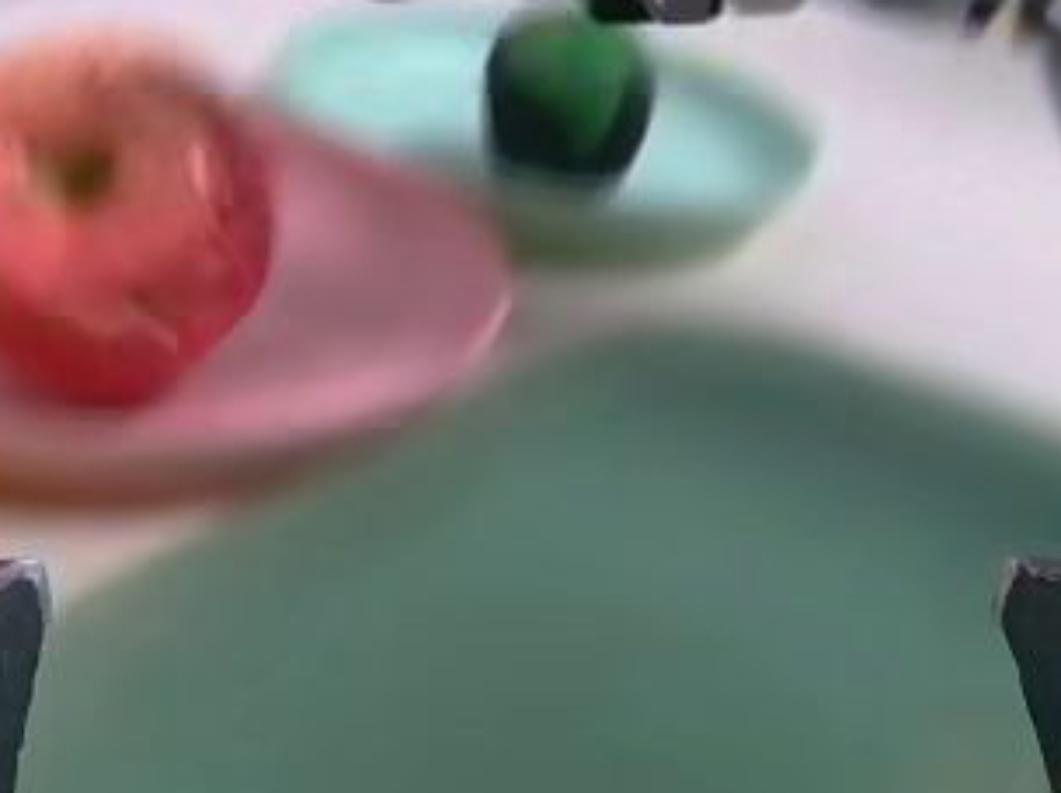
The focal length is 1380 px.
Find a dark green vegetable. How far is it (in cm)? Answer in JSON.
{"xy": [568, 95], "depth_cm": 43.4}
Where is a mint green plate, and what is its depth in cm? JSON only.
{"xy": [749, 168], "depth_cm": 49.1}
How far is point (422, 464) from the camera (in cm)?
31.3
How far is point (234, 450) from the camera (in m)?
0.30
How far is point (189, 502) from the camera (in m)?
0.29
